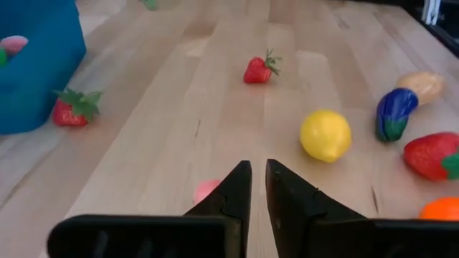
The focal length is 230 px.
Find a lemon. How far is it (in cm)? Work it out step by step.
Position in the image: (325, 129)
Opposite edges: (302, 123), (349, 146)
Size in pixels = √((349 − 302)² + (146 − 123)²) = 52 px
True size ≈ 4.4 cm
Depth = focal length × true size / size in pixels = 230 × 4.4 / 52 = 19.5 cm
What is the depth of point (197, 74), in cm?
30.3
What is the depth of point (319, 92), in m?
0.296
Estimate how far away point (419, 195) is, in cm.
19.9
